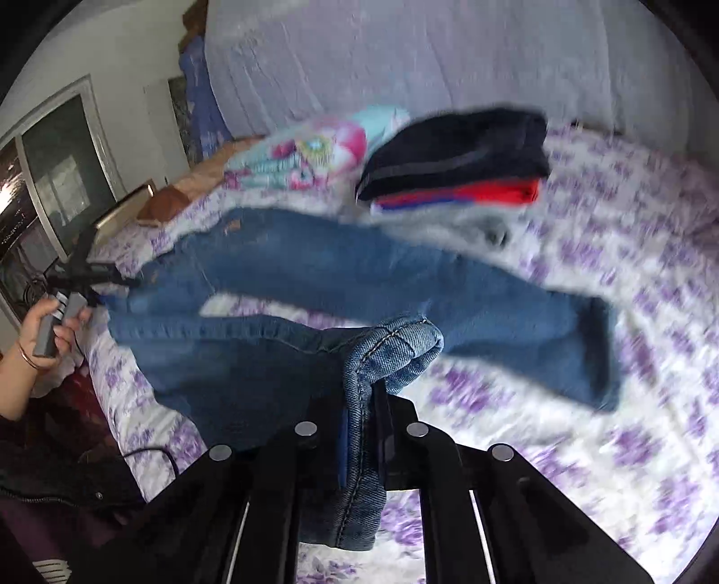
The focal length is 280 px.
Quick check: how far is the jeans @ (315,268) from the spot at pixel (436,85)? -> around 0.699 m
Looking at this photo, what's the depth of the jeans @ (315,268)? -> around 0.314 m
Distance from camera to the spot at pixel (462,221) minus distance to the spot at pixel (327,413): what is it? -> around 0.228 m
